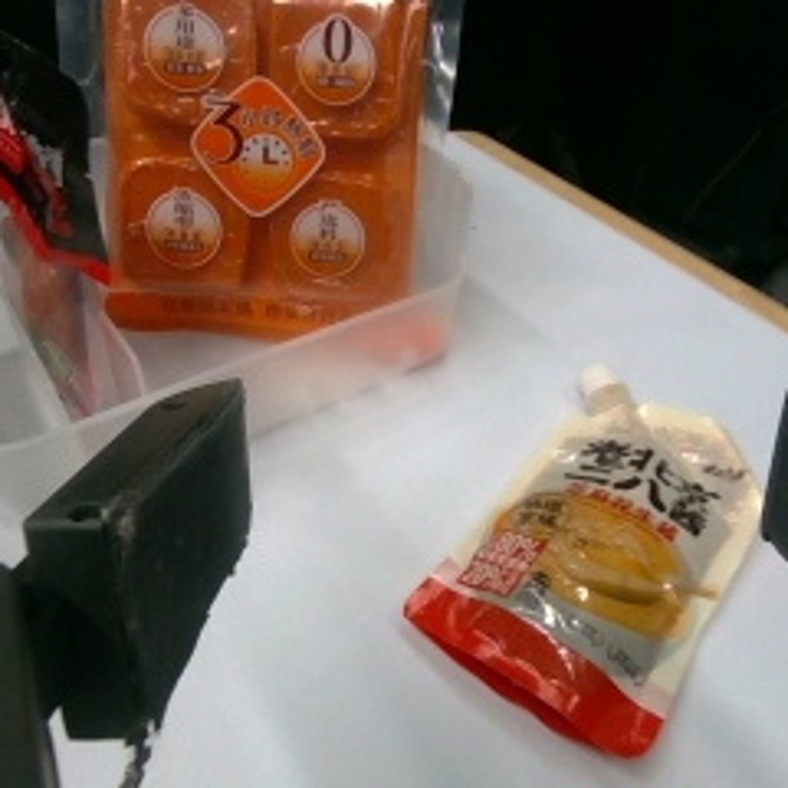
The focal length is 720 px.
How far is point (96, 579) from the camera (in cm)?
6.4
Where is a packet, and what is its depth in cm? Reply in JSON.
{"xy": [566, 602], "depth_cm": 24.4}
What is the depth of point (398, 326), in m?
0.327
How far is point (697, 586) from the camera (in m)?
0.262
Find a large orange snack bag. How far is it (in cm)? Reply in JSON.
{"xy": [264, 90], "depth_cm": 32.2}
